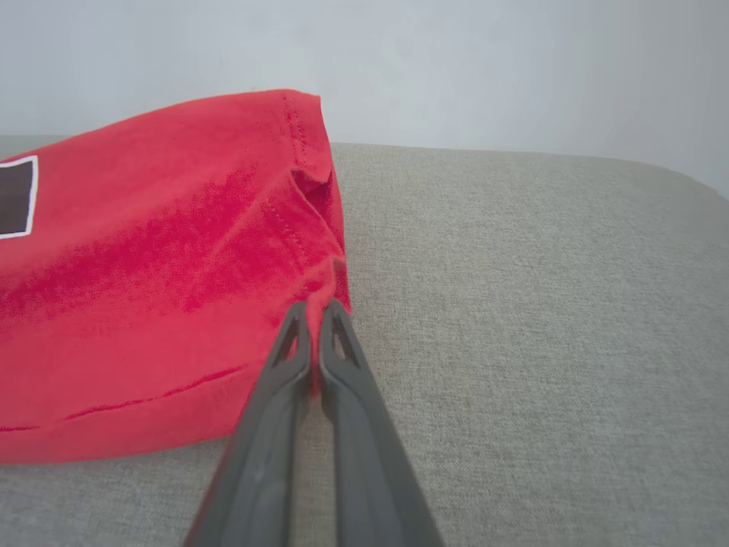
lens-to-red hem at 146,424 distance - 11.9 centimetres
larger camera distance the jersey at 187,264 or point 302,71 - Point 302,71
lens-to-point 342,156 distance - 31.3 centimetres
